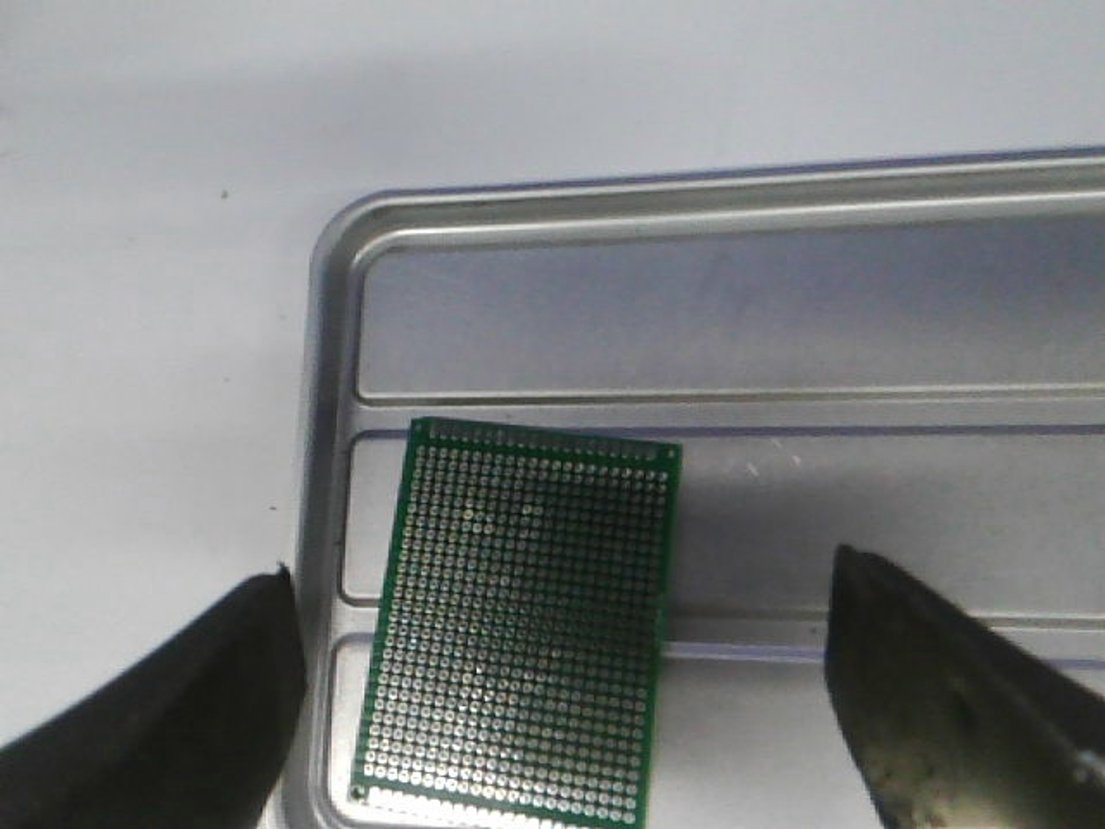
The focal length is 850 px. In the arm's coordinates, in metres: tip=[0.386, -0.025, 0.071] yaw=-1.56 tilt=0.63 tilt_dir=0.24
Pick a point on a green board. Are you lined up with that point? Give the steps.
Green board: pixel (511, 689)
Going straight down, the gripper lands at: (615, 623)
Error right in the picture ≈ -0.022 m
Error up in the picture ≈ -0.013 m
Picture right, in the arm's axes = (cos(yaw), sin(yaw)) = (cos(-1.56), sin(-1.56)) = (0.011, -1.000)
Picture up, in the arm's axes = (-sin(yaw), cos(yaw)) = (1.000, 0.011)
Move = error right × picture right + error up × picture up = -0.022 × (0.011, -1.000) + (-0.013) × (1.000, 0.011) = (-0.013, 0.022) m
New position = tip + move = (0.386, -0.025) + (-0.013, 0.022) = (0.373, -0.003) m
Length of the move = √((-0.013)² + 0.022²) = 0.026 m
Lined up (within 0.02 m)? 0.026 ≥ 0.02, so no
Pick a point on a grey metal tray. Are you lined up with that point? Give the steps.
Grey metal tray: pixel (865, 346)
Going straight down, the gripper lands at: (615, 623)
Error right in the picture ≈ 0.055 m
Error up in the picture ≈ 0.055 m
Picture right, in the arm's axes = (cos(yaw), sin(yaw)) = (cos(-1.56), sin(-1.56)) = (0.011, -1.000)
Picture up, in the arm's axes = (-sin(yaw), cos(yaw)) = (1.000, 0.011)
Move = error right × picture right + error up × picture up = 0.055 × (0.011, -1.000) + 0.055 × (1.000, 0.011) = (0.056, -0.054) m
New position = tip + move = (0.386, -0.025) + (0.056, -0.054) = (0.442, -0.079) m
Length of the move = √(0.056² + (-0.054)²) = 0.078 m
Lined up (within 0.02 m)? 0.078 ≥ 0.02, so no
